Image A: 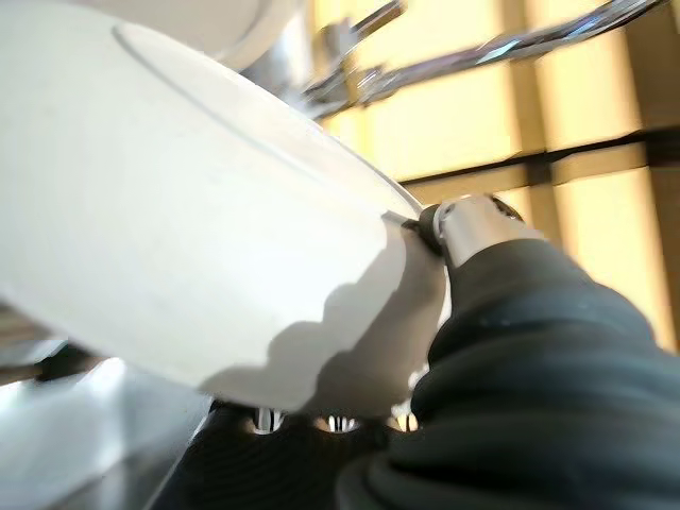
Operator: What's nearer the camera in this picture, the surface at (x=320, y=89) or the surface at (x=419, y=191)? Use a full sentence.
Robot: Between the surface at (x=419, y=191) and the surface at (x=320, y=89), the nearer to the camera turns out to be the surface at (x=320, y=89).
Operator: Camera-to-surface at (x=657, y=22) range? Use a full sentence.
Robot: Measured from the camera, the surface at (x=657, y=22) is 0.389 m away.
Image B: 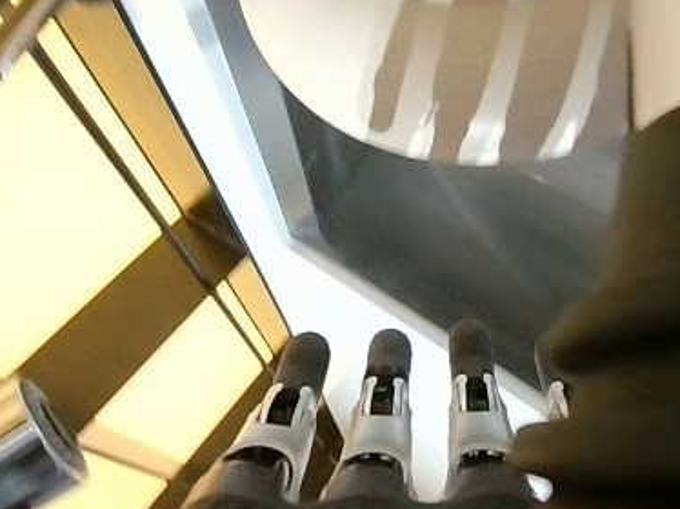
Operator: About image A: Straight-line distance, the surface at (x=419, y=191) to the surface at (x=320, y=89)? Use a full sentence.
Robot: The distance of the surface at (x=419, y=191) from the surface at (x=320, y=89) is about 0.176 m.
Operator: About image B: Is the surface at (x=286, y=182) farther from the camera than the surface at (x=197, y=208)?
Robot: no
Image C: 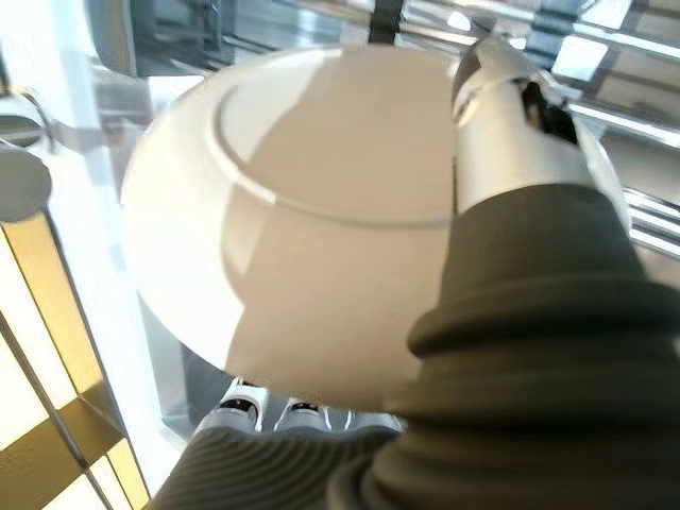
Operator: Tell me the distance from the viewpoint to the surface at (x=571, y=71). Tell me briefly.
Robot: The surface at (x=571, y=71) sits 0.178 m from the camera.
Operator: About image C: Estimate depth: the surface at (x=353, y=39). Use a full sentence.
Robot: From the lens, the surface at (x=353, y=39) is about 0.219 m away.
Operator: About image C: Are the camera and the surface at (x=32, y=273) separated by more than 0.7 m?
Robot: no
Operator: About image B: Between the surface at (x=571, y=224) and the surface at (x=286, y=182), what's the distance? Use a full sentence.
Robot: The straight-line distance between the surface at (x=571, y=224) and the surface at (x=286, y=182) is 0.318 m.
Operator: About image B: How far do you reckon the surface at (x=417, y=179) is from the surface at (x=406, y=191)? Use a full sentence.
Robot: The vector from the surface at (x=417, y=179) to the surface at (x=406, y=191) has a length of 0.020 m.
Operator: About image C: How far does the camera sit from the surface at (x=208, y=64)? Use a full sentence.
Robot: The range from the camera to the surface at (x=208, y=64) is 0.218 m.
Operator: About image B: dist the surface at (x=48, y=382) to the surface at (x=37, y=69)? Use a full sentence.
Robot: The surface at (x=37, y=69) lies at a distance from the surface at (x=48, y=382) of about 0.366 m.
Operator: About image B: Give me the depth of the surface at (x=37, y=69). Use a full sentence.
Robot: The distance between the lens and the surface at (x=37, y=69) is 0.446 m.
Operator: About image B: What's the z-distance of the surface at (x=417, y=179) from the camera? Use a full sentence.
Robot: Looking through the camera, the surface at (x=417, y=179) is about 0.654 m away.
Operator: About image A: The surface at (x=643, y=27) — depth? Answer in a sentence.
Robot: The camera's distance to the surface at (x=643, y=27) comes out to 0.393 m.
